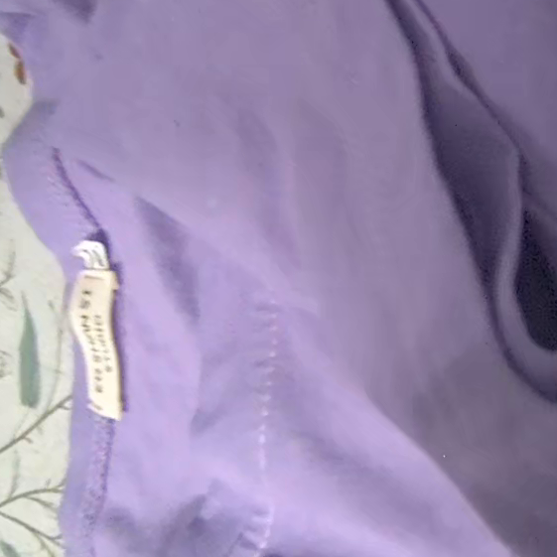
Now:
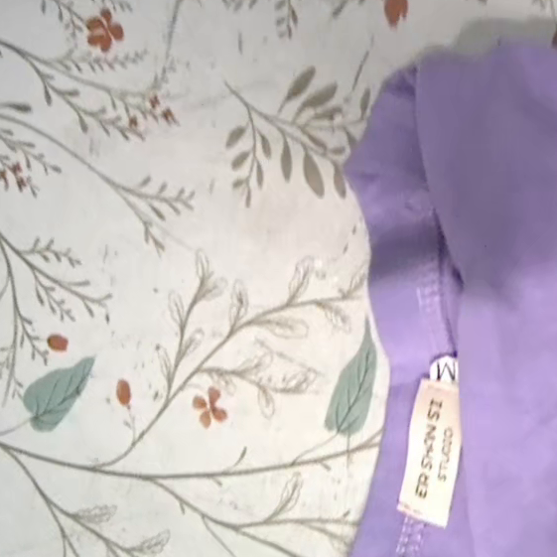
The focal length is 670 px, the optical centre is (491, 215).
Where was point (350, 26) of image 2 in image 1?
out of view
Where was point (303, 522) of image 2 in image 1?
[27, 495]
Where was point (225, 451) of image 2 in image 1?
out of view
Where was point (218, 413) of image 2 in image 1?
out of view
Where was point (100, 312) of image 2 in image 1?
out of view
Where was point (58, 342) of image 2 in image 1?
out of view
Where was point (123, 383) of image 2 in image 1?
out of view
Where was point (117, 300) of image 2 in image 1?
out of view
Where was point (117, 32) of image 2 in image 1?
out of view
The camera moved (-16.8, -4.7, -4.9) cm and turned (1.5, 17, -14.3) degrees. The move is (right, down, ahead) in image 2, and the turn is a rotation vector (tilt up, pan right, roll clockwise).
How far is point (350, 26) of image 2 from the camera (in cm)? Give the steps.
In image 1: out of view, so can't triangulate
Estimated depth ≈ 21.4 cm
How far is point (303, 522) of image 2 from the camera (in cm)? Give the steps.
In image 1: (27, 495)
Lens distortion: small, but non-square pixels can throw off triangulation
Estimated depth ≈ 21.1 cm
